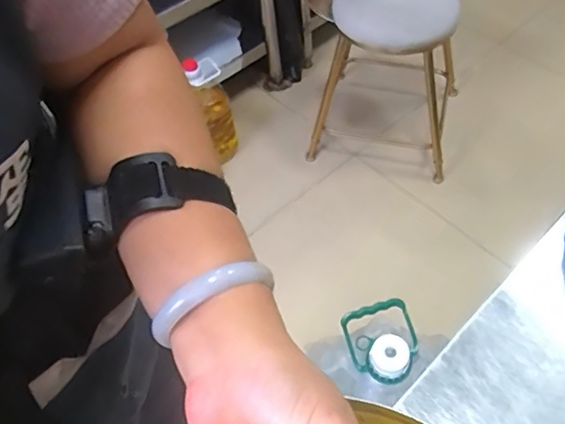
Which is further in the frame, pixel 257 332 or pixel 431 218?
pixel 431 218

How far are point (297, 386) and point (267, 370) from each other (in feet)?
0.05

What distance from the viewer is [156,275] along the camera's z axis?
29.1 centimetres

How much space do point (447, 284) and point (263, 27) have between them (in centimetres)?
102.6

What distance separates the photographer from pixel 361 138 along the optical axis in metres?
1.76

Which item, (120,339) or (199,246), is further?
(120,339)

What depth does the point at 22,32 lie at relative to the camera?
0.838ft

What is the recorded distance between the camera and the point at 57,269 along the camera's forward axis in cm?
28.2

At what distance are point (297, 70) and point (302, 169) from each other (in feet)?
1.30

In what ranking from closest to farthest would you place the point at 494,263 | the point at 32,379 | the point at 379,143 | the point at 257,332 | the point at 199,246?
1. the point at 257,332
2. the point at 199,246
3. the point at 32,379
4. the point at 494,263
5. the point at 379,143

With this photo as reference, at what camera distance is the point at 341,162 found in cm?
177.9

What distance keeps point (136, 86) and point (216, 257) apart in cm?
11.1

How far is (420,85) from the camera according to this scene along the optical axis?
1725 millimetres

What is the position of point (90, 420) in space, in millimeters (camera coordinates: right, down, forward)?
(-131, 143, 391)

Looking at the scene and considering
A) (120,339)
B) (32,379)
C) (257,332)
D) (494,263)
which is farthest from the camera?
(494,263)

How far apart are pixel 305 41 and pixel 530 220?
3.289ft

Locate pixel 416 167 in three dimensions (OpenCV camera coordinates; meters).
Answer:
(0.420, -0.140, 1.624)

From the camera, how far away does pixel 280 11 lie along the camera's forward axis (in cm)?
179.5

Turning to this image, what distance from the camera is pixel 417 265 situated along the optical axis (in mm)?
1581

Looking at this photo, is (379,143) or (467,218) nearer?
(467,218)

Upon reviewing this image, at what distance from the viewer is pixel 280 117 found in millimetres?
1924

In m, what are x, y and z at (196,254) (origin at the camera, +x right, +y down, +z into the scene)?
(-0.044, 0.022, 0.287)

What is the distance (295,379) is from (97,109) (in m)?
0.18
